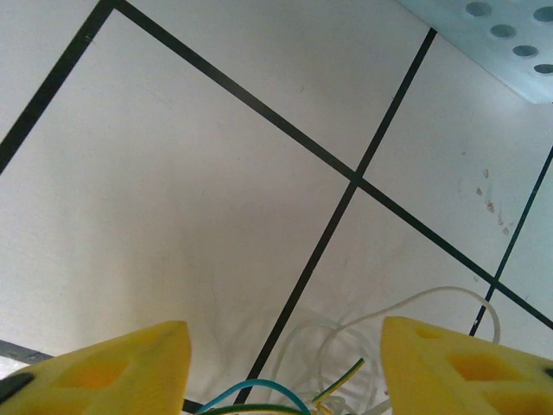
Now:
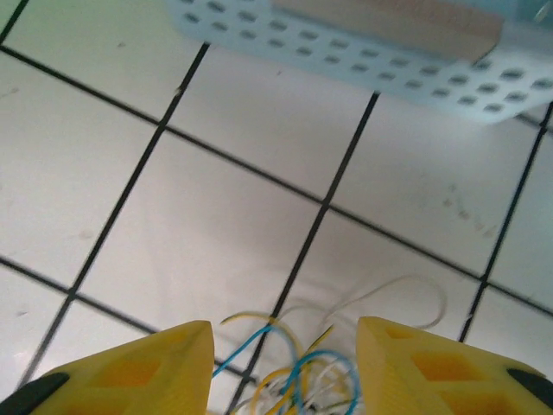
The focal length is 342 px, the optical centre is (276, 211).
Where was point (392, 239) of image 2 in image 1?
[421, 234]
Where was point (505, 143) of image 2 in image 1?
[536, 129]
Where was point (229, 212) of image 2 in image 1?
[220, 179]
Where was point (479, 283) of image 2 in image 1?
[488, 285]
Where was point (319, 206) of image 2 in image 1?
[347, 181]
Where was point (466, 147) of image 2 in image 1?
[504, 126]
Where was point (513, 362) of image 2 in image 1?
on the gripper
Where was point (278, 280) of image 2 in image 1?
[284, 288]
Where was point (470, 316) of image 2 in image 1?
[477, 321]
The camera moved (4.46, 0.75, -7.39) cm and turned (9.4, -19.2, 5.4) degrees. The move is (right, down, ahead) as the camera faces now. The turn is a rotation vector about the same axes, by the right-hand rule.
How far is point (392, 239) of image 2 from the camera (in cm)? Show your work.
In image 1: (421, 234)
Lens distortion: small
Corrected for the turn = (421, 234) rotated by (-9.4, 19.2, -5.4) degrees = (598, 281)
Disparity in x = 598 - 392 = 206 px
Pixels from centre = 598 - 276 = 322 px
Depth = (focal length × move right - pixels from centre × move ahead) / disparity = (342 × 4.46 - 322 × (-7.39)) / 206 = (1525.32 - (-2379.58)) / 206 = 3904.9 / 206 = 19.0 cm
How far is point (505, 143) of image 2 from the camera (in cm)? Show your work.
In image 1: (536, 129)
Lens distortion: small
Corrected for the turn = (536, 129) rotated by (-9.4, 19.2, -5.4) degrees = (760, 126)
Disparity in x = 760 - 505 = 255 px
Pixels from centre = 760 - 276 = 484 px
Depth = (focal length × move right - pixels from centre × move ahead) / disparity = (342 × 4.46 - 484 × (-7.39)) / 255 = (1525.32 - (-3576.76)) / 255 = 5102.08 / 255 = 20.0 cm
